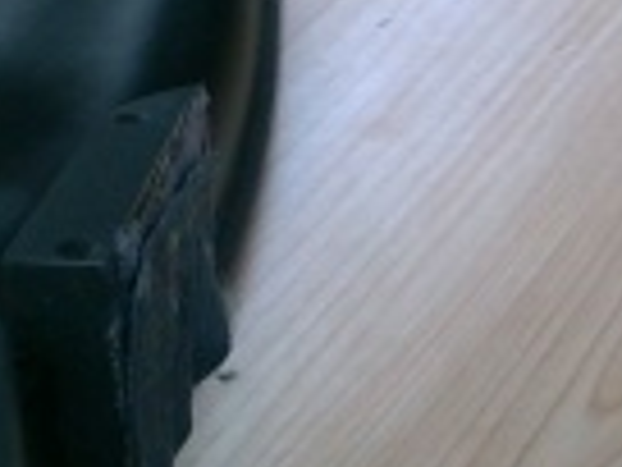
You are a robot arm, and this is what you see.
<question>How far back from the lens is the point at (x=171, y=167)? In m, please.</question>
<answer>0.093</answer>
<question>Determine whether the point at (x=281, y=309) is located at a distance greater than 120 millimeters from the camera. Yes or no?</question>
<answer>yes</answer>
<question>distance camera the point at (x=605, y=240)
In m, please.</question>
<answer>0.225</answer>
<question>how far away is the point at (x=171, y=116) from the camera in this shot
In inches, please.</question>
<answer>3.8</answer>
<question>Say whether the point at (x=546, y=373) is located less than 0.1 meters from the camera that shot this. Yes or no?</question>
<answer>no</answer>
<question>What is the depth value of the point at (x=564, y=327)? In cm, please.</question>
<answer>21.9</answer>
